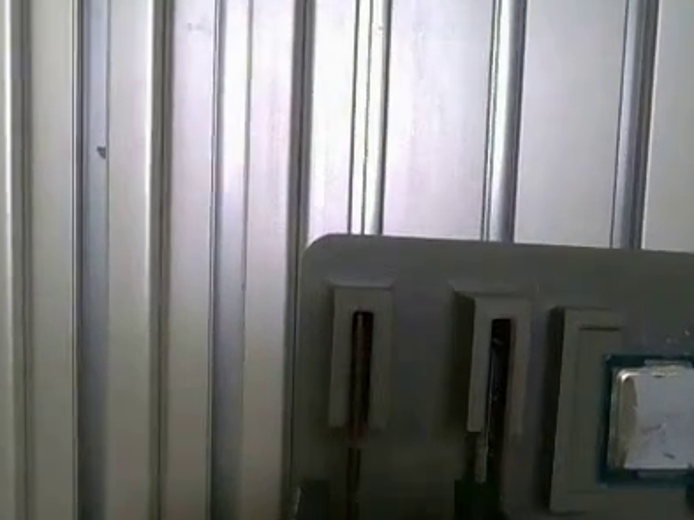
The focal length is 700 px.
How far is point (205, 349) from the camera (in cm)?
20.7
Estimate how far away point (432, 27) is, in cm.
20.0
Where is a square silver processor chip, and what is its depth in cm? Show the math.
Location: (664, 415)
Endpoints: (661, 474), (668, 359)
Size in the image = sqrt((668 - 661)^2 + (474 - 359)^2) = 115 px
True size: about 3.3 cm
Distance = focal length * true size / size in the image = 700 * 3.3 / 115 = 20.1 cm
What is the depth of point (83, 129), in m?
0.200
